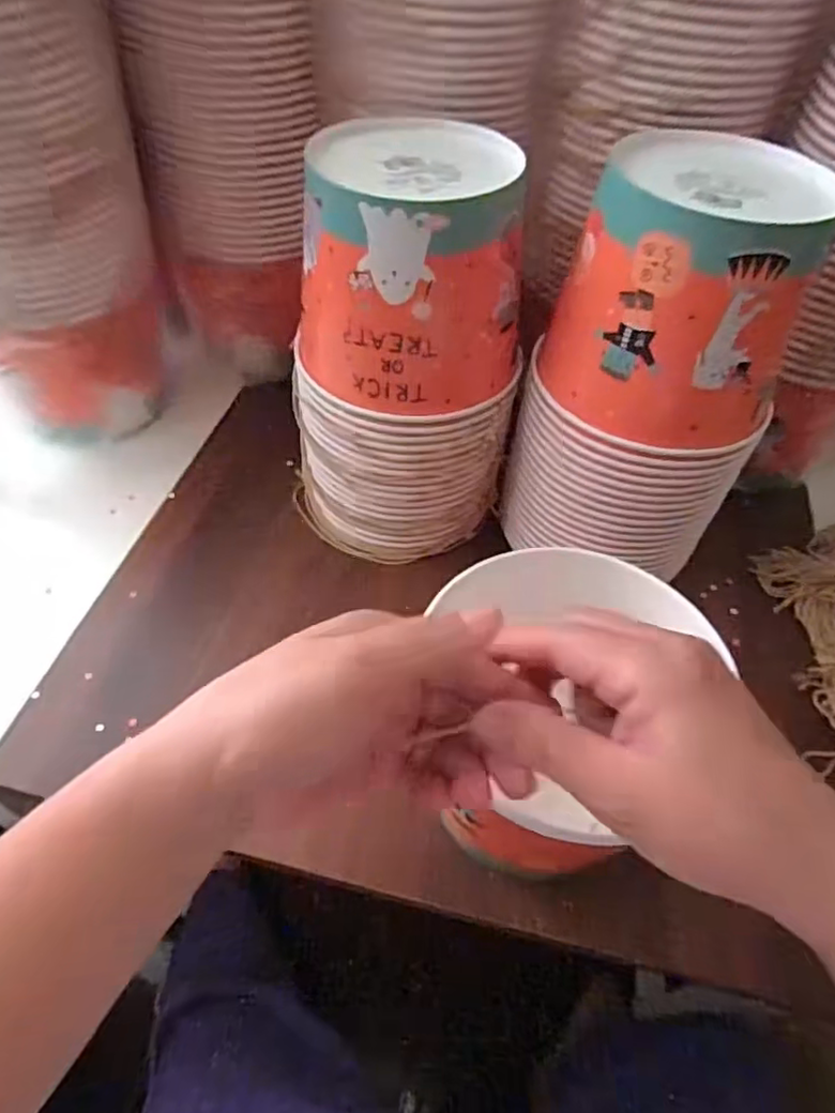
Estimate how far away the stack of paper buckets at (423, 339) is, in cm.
47.7
